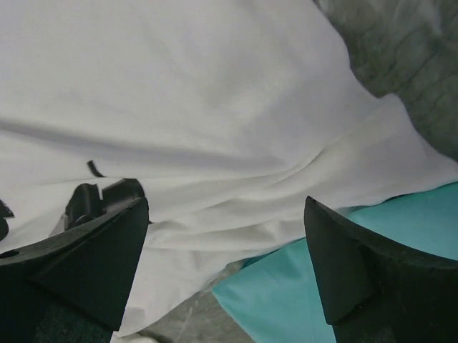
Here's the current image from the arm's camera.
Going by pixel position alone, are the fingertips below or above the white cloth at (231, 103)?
below

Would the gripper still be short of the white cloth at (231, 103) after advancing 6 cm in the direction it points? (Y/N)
Y

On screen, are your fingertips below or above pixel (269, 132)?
below

